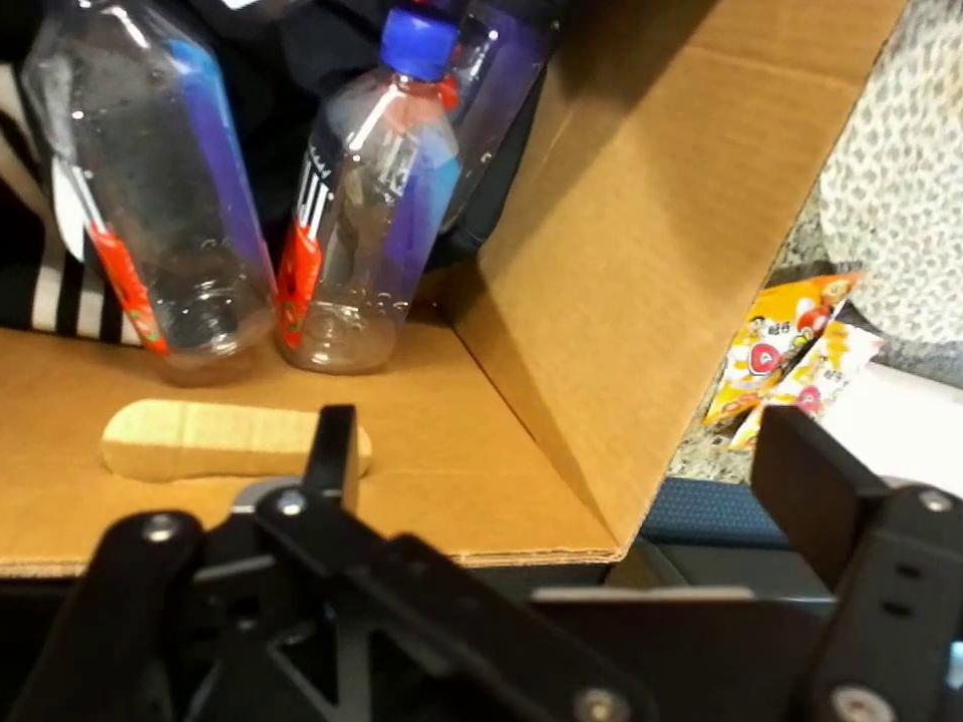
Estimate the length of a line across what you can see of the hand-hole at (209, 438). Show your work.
Physical span ~ 2.9 cm
Endpoints: (209, 403), (209, 476)
Apparent span = 476 - 403 = 73 px
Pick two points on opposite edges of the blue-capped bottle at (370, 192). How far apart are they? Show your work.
Physical span ~ 6.8 cm
Endpoints: (303, 175), (445, 211)
Apparent span = sqrt((445 - 303)**2 + (211 - 175)**2) = 146 px
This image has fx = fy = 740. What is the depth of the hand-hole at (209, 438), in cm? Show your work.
Depth = focal length * physical span / apparent span = 740 * 2.9 / 73 = 29.4 cm
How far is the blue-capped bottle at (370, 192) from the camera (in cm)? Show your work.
Depth = focal length * physical span / apparent span = 740 * 6.8 / 146 = 34.5 cm
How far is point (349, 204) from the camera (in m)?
0.330
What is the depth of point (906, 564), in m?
0.095
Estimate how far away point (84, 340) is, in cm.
35.7
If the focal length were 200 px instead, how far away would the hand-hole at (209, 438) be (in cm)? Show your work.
Depth = focal length * physical span / apparent span = 200 * 2.9 / 73 = 7.9 cm
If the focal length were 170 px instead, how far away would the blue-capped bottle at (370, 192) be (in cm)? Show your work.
Depth = focal length * physical span / apparent span = 170 * 6.8 / 146 = 7.9 cm
